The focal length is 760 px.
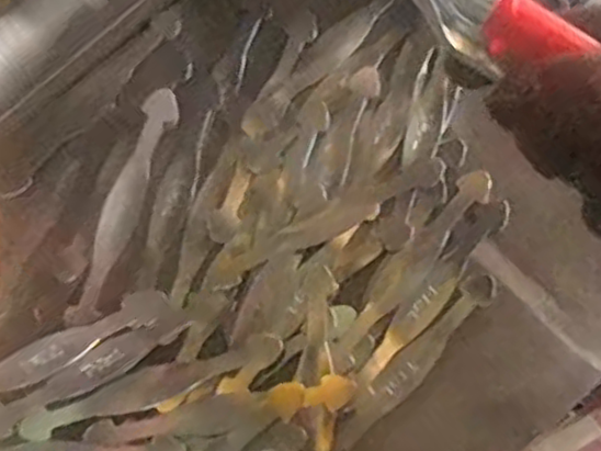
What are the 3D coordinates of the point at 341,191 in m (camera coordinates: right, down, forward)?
(0.024, -0.020, 0.438)

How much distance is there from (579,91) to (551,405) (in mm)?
181

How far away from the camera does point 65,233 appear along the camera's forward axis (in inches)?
17.03

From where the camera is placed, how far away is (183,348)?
1.389 ft

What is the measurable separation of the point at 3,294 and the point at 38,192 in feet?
0.20

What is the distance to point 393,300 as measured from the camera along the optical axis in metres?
0.43

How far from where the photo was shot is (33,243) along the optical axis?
430 mm

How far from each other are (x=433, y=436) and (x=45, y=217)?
24.7 centimetres

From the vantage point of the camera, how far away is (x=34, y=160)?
0.45 m

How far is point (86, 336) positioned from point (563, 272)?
0.887 ft

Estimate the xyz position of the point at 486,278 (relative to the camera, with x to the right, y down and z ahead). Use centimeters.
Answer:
(10.5, 3.0, 42.9)

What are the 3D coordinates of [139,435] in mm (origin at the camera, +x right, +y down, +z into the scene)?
(-87, 113, 413)

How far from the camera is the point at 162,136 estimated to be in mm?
443

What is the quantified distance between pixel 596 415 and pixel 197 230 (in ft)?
0.76

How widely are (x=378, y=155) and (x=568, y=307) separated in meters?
0.14

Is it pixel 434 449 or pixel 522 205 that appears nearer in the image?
pixel 434 449

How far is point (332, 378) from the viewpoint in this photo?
410 mm

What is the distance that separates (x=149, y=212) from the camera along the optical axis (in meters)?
0.44

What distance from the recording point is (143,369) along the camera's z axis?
423mm
